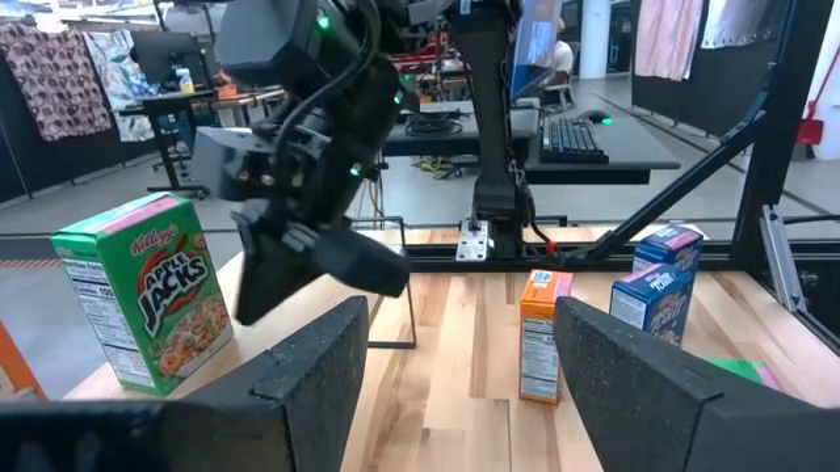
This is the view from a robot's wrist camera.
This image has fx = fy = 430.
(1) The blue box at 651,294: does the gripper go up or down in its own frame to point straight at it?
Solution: The gripper should go down.
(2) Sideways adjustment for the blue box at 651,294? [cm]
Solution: 20.5cm right, roughly.
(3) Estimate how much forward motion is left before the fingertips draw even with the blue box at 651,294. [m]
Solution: The blue box at 651,294: 0.263m.
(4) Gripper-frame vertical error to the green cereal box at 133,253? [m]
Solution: Move 0.054m down.
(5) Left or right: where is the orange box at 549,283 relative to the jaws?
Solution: Right, judging by the image.
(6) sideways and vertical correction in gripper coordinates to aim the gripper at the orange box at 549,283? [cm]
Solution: The gripper should go 11.6cm right and 13.4cm down.
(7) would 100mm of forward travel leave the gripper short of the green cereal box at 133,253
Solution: yes
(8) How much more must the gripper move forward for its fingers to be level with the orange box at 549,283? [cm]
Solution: It's 29.5cm.
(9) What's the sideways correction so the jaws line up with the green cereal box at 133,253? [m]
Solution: About 0.213m left.
